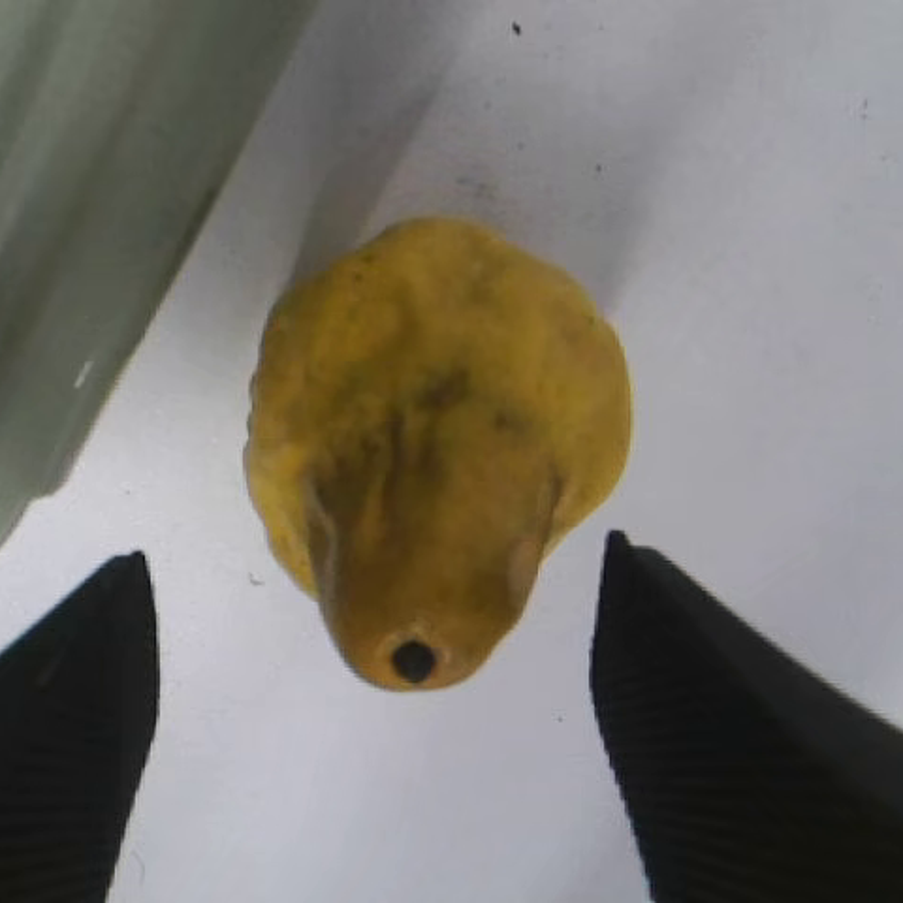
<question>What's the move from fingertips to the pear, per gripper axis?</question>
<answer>Move the gripper 0.8 centimeters right, 1.6 centimeters up and 2.0 centimeters forward.</answer>
